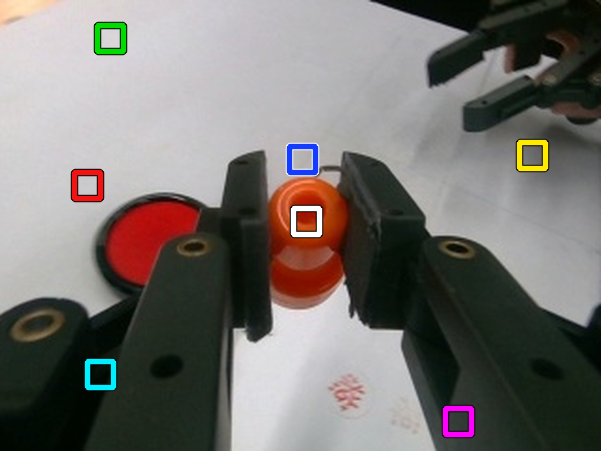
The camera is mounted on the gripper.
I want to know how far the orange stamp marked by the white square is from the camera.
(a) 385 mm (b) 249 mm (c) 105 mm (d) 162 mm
c
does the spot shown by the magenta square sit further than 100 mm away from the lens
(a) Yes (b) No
b
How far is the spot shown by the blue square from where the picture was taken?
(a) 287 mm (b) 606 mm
a
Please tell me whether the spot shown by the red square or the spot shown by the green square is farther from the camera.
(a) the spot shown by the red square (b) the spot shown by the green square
b
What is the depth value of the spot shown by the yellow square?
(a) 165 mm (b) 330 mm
b
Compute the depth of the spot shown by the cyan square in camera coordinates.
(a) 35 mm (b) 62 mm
b
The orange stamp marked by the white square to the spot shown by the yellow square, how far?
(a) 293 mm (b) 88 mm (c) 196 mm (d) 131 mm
a
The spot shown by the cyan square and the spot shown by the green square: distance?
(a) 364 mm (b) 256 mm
a
